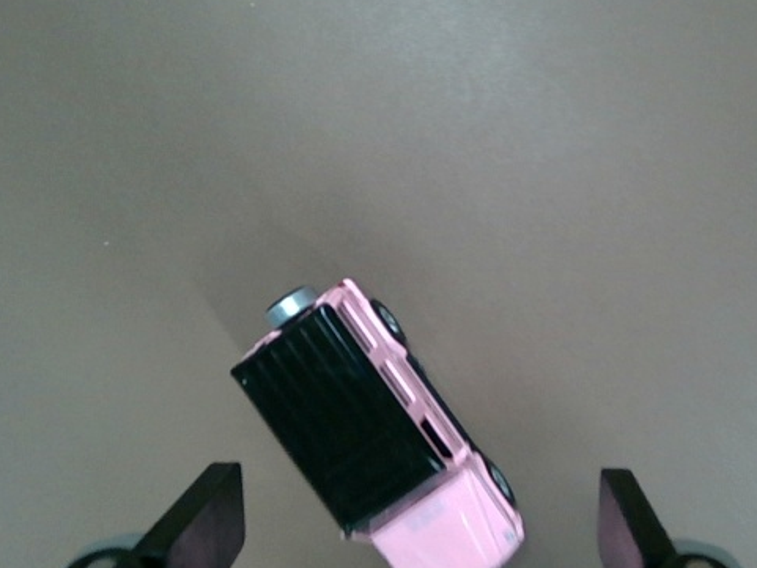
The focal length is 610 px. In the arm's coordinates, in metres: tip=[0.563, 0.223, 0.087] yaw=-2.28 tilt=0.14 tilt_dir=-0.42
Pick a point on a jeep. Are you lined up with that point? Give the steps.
Jeep: at (383, 441)
Spot straight below the gripper: (436, 443)
Offset right in the picture ≈ -0.018 m
Offset up in the picture ≈ 0.002 m
Picture right, in the arm's axes = (cos(yaw), sin(yaw)) = (cos(-2.28), sin(-2.28)) = (-0.651, -0.759)
Picture up, in the arm's axes = (-sin(yaw), cos(yaw)) = (0.759, -0.651)
Move = offset right × picture right + offset up × picture up = -0.018 × (-0.651, -0.759) + 0.002 × (0.759, -0.651) = (0.013, 0.012) m
Target = tip + move = (0.563, 0.223) + (0.013, 0.012) = (0.576, 0.235) m
Distance to move = √(0.013² + 0.012²) = 0.018 m
Lined up (within 0.02 m)? 0.018 < 0.02, so yes
